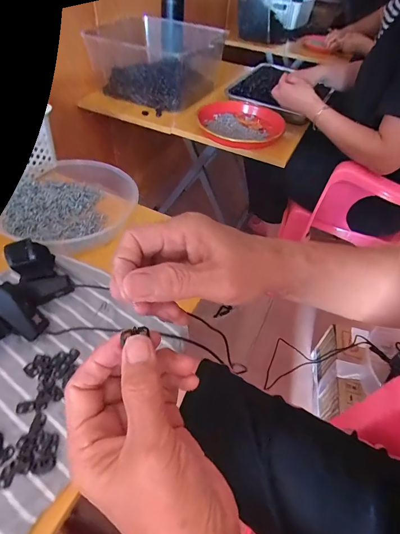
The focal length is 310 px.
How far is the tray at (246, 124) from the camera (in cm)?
78.1
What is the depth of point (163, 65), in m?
0.839
